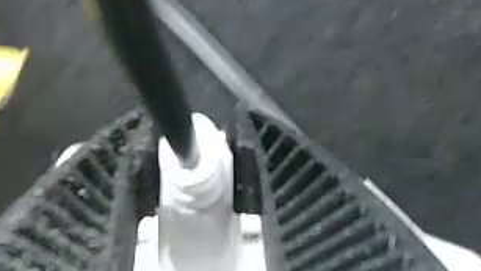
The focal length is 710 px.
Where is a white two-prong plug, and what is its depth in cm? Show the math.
Location: (193, 218)
Endpoints: (159, 197), (231, 194)
Apparent span = √((231 - 159)² + (197 - 194)²) = 72 px
Physical span ≈ 1.3 cm
Distance = focal length × physical span / apparent span = 710 × 1.3 / 72 = 12.8 cm
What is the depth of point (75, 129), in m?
0.179
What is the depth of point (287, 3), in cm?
18.1
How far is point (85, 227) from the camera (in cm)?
9.7
